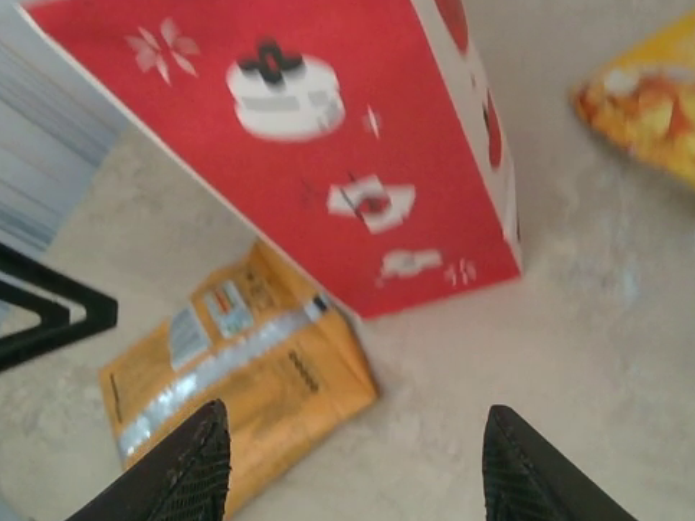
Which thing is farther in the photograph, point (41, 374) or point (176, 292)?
point (41, 374)

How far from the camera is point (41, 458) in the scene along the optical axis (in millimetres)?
463

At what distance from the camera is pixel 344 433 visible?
351mm

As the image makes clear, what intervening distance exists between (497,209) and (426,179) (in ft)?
0.169

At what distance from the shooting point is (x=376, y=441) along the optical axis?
339 millimetres

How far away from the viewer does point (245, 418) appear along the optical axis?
34.8cm

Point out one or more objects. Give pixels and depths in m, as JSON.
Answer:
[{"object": "bag", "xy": [274, 397], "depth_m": 0.353}]

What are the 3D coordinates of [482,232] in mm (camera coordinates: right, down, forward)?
(70, -15, 291)

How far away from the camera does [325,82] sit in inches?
7.70

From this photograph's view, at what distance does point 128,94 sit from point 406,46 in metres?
0.097

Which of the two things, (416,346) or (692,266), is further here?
(416,346)

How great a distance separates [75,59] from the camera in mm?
181

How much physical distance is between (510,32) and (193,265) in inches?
12.42

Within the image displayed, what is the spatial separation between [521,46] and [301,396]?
0.297 m

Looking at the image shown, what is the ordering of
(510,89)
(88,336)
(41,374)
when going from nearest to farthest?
(88,336) → (510,89) → (41,374)

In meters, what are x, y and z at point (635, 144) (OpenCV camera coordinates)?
(0.167, -0.067, 0.323)

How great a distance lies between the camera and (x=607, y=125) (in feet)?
1.109

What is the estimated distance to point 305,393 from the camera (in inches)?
13.75
